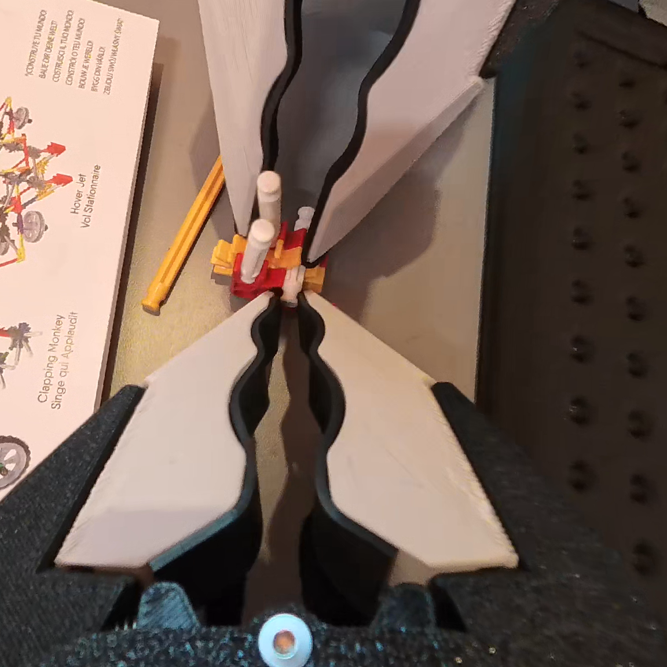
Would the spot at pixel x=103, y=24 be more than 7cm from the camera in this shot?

yes

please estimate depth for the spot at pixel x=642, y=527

about 16.2cm

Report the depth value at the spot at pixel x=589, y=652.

about 5.6cm

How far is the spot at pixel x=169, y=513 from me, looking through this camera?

about 6.7cm

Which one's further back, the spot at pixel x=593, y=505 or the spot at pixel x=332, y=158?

the spot at pixel x=332, y=158

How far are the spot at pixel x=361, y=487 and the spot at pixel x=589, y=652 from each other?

about 3.4cm

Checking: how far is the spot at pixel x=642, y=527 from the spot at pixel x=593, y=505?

about 1.9cm

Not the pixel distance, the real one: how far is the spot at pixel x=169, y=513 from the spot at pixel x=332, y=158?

about 15.4cm

